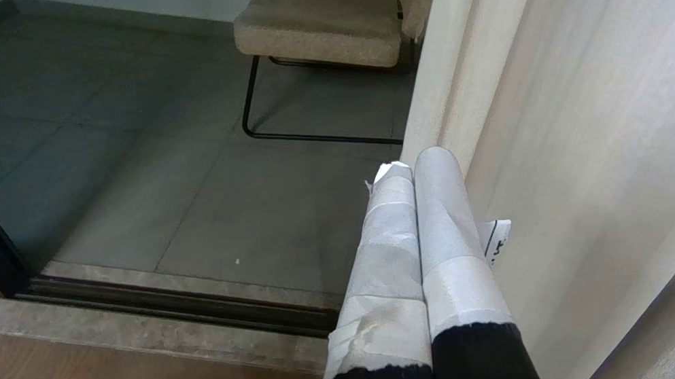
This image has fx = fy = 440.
[request] Between the spot at pixel (226,257) and the spot at pixel (277,222), how far is it (feet)?
[reply] I'd say 0.6 feet.
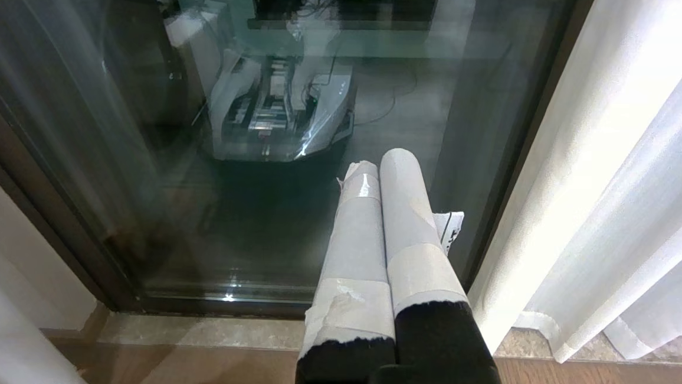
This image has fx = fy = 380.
[request] Between the stone sill seen at (205,330) and the spot at pixel (347,107), how far is it (feet)?
[reply] I'd say 2.4 feet.
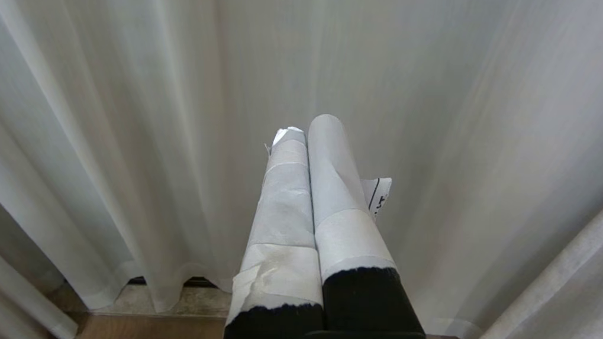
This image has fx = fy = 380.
[request] Between the curtains seen at (131,94) and the grey sill seen at (192,300), how far is it (feet)?
[reply] I'd say 2.0 feet.
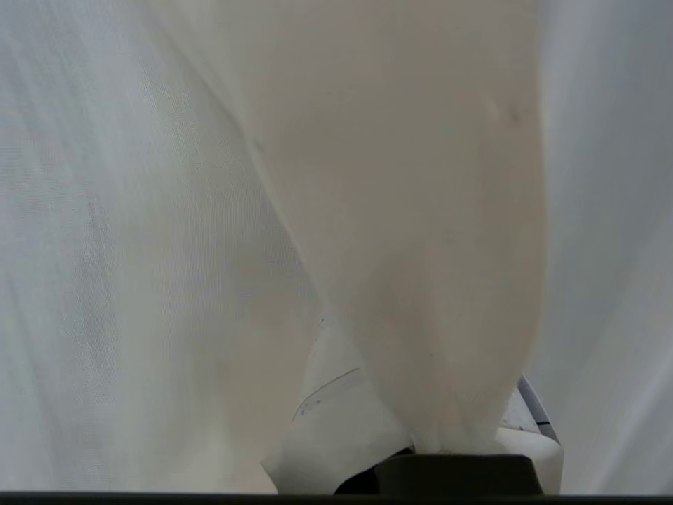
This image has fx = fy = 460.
[request] Between the spot at pixel (9,338) and the spot at pixel (76,358), how far is it (feet)?
[reply] I'd say 0.2 feet.
